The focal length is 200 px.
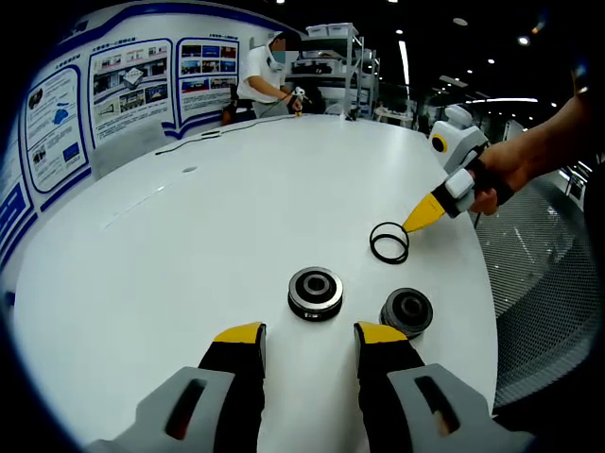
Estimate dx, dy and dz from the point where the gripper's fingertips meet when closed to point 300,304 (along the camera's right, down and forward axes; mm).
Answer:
(-8, -5, 23)

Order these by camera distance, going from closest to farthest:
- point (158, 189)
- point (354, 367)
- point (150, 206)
point (354, 367)
point (150, 206)
point (158, 189)

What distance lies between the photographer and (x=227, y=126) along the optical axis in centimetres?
98.5

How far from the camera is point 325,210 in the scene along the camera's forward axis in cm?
27.1

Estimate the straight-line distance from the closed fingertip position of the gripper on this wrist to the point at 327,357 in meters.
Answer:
0.034

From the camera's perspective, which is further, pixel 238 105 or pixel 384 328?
pixel 238 105

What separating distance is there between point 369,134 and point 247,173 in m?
0.671

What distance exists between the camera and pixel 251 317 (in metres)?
0.145

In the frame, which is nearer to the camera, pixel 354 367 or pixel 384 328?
pixel 384 328

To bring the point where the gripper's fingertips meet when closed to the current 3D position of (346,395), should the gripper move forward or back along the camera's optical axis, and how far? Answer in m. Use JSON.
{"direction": "back", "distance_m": 0.019}

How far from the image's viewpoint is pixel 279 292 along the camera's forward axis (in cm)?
16.6

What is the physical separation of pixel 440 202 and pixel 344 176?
217 millimetres

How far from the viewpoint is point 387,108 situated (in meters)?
4.203

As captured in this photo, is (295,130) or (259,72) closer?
(295,130)

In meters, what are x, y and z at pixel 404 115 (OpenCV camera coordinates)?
(2.448, -2.911, 3.982)

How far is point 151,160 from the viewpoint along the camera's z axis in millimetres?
550

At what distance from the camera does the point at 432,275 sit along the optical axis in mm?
179

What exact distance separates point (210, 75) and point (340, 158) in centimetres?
241.9

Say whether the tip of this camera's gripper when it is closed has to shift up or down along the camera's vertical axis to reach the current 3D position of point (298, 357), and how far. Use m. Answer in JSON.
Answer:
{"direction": "down", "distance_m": 0.031}

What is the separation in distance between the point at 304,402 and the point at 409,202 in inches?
12.37

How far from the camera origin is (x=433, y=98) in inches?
134.48

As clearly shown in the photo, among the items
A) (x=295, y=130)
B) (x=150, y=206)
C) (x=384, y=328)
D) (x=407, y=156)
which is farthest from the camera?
(x=295, y=130)

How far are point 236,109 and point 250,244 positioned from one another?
1657mm

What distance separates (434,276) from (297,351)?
0.157 m

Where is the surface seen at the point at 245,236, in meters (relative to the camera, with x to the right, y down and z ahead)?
(-0.071, 0.006, 0.224)

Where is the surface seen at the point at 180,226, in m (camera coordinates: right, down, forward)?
(-0.175, -0.007, 0.237)

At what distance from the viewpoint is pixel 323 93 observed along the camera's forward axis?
2.146 m
